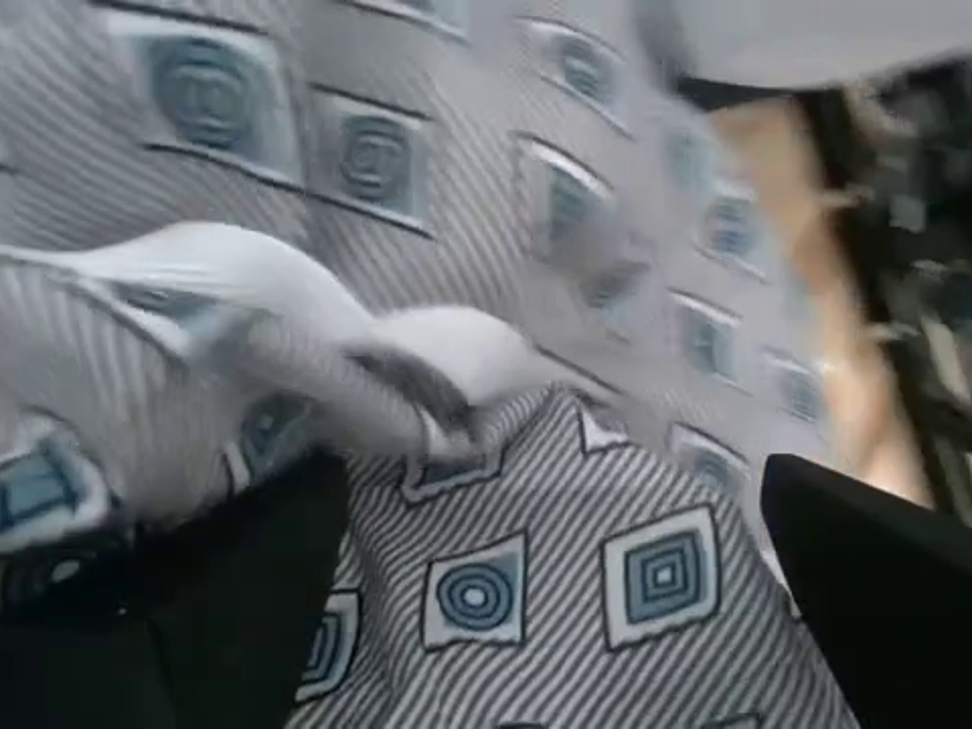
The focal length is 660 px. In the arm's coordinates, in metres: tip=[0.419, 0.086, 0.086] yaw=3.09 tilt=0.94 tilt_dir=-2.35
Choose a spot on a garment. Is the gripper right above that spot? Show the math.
Garment: at (205, 130)
Where the gripper would land: (565, 485)
Error right in the image ≈ -0.064 m
Error up in the image ≈ 0.036 m
Image right, in the arm's axes = (cos(yaw), sin(yaw)) = (cos(3.09), sin(3.09)) = (-0.999, 0.052)
Image up, in the arm's axes = (-sin(yaw), cos(yaw)) = (-0.052, -0.999)
Move = error right * image right + error up * image up = -0.064 * (-0.999, 0.052) + 0.036 * (-0.052, -0.999) = (0.062, -0.039) m
Target = tip + move = (0.419, 0.086) + (0.062, -0.039) = (0.481, 0.047) m
Distance to move = sqrt(0.062^2 + (-0.039)^2) = 0.073 m
Lined up (within 0.02 m)? 0.073 >= 0.02, so no
